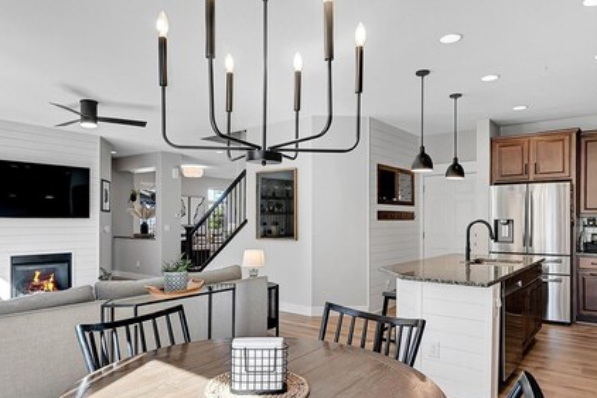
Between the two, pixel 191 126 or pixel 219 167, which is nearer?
pixel 191 126

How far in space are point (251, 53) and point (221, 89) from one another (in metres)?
1.18

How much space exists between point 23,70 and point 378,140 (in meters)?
4.43

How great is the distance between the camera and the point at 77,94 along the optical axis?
5.12m

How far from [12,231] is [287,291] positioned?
162 inches

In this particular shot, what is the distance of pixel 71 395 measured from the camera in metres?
1.32

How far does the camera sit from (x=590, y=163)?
229 inches

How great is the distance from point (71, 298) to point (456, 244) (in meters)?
5.96

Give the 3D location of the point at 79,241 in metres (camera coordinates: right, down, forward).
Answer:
(-3.55, 0.69, 7.20)

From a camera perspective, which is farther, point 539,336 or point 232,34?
point 539,336

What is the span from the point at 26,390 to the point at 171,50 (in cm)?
275

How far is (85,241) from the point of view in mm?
7271

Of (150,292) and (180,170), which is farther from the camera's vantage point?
(180,170)

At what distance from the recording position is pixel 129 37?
11.7 feet

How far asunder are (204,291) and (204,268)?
3714 mm

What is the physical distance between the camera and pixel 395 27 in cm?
349

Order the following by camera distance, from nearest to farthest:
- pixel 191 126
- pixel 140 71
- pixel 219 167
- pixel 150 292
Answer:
pixel 150 292
pixel 140 71
pixel 191 126
pixel 219 167

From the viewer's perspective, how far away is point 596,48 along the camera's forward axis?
3.94 meters

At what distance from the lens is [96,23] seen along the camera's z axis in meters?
3.32

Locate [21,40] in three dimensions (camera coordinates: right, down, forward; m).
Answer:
(-2.20, -1.25, 3.61)

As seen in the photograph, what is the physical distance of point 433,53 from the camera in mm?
4012

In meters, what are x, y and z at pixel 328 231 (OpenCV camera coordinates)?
(0.40, 0.45, 6.15)

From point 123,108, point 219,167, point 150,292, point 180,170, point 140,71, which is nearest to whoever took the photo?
point 150,292
